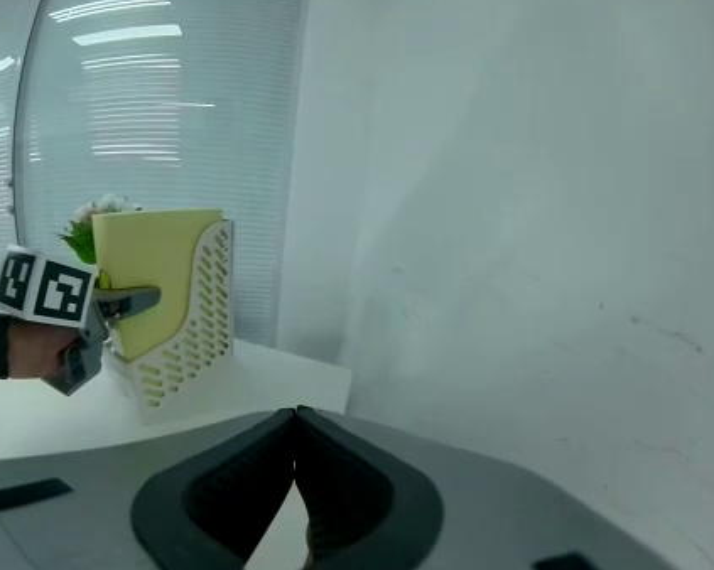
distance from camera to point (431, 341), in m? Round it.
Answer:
Approximately 0.59 m.
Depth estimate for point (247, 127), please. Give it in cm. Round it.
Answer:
Approximately 75 cm.
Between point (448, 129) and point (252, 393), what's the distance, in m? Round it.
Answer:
Approximately 0.70 m.
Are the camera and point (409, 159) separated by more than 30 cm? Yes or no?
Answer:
Yes.
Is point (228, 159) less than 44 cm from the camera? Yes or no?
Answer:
No.
